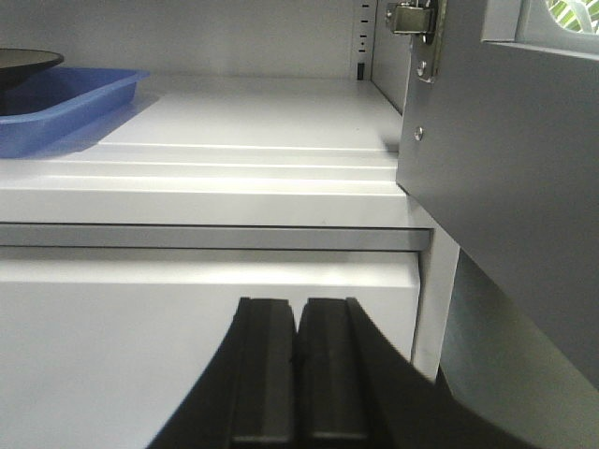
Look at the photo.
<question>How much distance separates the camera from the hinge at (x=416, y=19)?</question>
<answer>25.8 centimetres</answer>
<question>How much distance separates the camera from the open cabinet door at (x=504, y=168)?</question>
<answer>19.2 centimetres</answer>
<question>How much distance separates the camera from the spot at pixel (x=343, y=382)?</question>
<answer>8.5 centimetres</answer>
